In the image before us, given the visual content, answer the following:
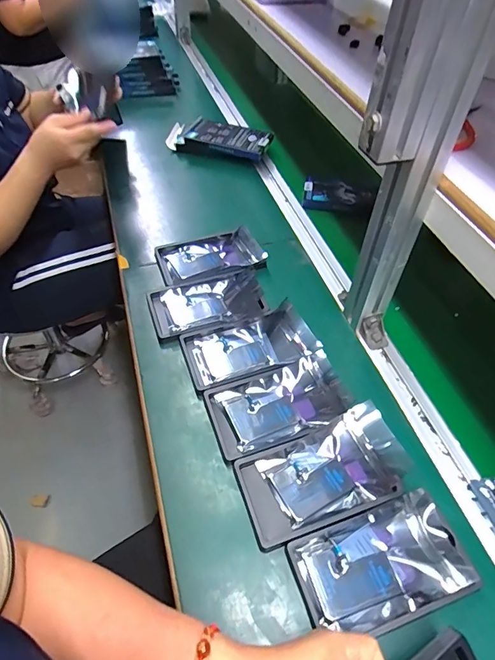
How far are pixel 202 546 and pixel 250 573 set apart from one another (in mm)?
52

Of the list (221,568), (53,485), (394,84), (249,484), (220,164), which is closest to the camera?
(394,84)

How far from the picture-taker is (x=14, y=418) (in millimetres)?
1237

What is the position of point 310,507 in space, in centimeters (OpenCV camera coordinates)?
(6.5, 18.3, 42.4)

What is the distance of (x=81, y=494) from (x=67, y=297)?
61.6cm

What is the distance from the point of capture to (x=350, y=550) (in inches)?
15.76

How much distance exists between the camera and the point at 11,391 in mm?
1284

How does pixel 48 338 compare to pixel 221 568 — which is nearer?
pixel 221 568

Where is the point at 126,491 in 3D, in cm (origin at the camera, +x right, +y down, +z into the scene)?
(-35.6, 47.8, 122.1)

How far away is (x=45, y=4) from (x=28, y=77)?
22.1 centimetres

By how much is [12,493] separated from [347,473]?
43.39 inches

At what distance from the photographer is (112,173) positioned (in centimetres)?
77.6

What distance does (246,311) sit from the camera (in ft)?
1.892

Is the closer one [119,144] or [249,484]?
[249,484]

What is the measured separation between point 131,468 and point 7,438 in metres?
0.371

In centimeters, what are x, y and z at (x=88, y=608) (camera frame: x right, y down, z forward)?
(-12.3, 21.5, 31.8)

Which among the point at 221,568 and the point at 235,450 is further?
the point at 235,450

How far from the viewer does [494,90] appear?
1.944 ft

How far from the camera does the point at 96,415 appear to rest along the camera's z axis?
128.8 centimetres

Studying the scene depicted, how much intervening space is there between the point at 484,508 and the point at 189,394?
348 millimetres

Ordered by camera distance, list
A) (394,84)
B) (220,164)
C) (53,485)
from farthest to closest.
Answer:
(53,485) → (220,164) → (394,84)

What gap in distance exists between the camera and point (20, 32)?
145.4 cm

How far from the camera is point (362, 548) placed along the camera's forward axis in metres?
0.401
